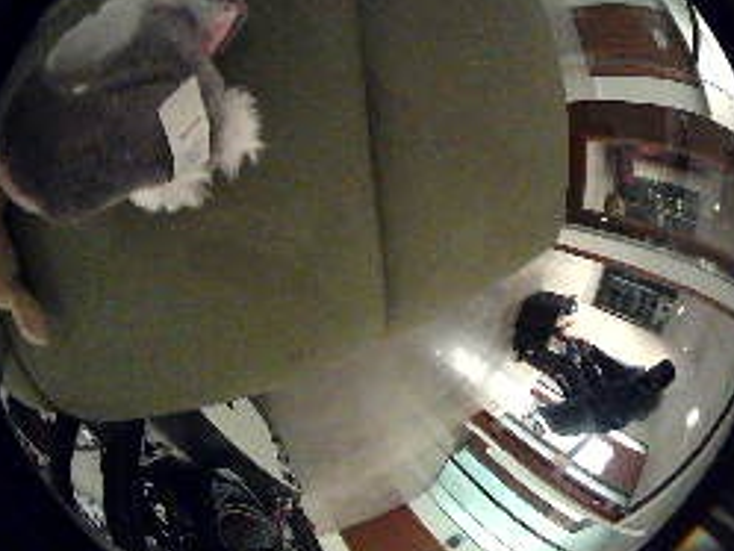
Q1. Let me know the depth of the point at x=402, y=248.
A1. 21.2 cm

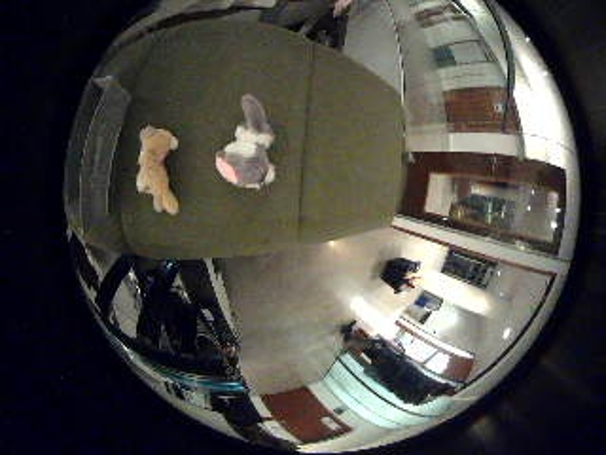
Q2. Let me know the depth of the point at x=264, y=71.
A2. 28.8 cm

